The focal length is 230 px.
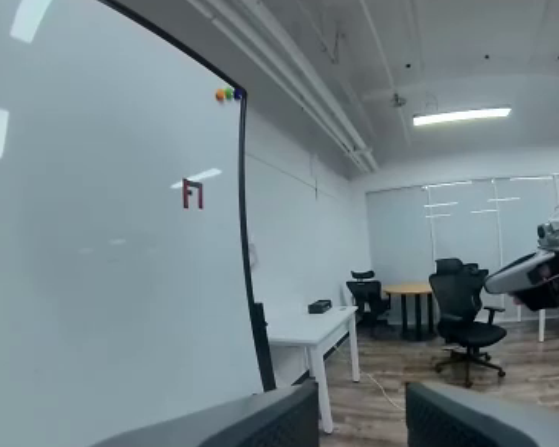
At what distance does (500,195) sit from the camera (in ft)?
8.971

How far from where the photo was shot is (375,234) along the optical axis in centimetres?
387.4

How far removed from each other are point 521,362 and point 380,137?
4222mm

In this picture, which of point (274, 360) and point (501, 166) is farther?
point (501, 166)

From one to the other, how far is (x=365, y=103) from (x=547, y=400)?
171.97 inches

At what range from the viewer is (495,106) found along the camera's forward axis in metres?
1.986

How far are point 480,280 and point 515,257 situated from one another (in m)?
1.485

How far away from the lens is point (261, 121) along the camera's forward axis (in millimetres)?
2281

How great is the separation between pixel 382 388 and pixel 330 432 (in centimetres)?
76.4

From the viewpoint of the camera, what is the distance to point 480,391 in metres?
1.113

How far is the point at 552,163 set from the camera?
2212 millimetres

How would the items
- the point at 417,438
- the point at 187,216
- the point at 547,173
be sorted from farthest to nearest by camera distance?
the point at 547,173
the point at 187,216
the point at 417,438

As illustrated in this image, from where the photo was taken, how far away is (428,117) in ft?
8.278

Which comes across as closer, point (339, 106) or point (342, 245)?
point (339, 106)

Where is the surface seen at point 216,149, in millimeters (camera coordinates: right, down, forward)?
(-147, -170, 557)

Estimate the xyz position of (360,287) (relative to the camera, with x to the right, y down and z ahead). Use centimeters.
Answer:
(117.2, 92.9, 317.5)

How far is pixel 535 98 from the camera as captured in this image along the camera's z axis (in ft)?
6.796

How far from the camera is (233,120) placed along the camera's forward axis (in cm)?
61.4

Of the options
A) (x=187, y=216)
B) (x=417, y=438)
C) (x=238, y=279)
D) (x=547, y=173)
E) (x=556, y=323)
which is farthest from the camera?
(x=547, y=173)

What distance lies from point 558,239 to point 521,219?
13.687 ft

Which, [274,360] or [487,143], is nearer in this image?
[274,360]

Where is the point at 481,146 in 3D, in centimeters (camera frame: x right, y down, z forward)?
(328.4, -154.7, 298.9)

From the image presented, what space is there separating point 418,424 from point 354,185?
14.583 ft
